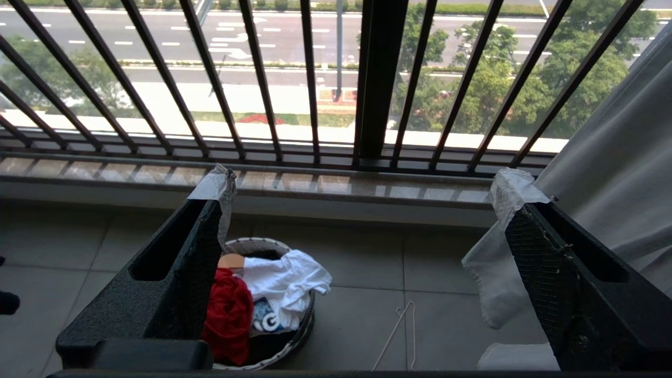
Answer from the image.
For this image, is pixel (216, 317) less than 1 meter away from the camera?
yes
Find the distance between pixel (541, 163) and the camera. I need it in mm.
~1072 millimeters
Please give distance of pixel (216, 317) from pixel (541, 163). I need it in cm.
~104.9 centimeters
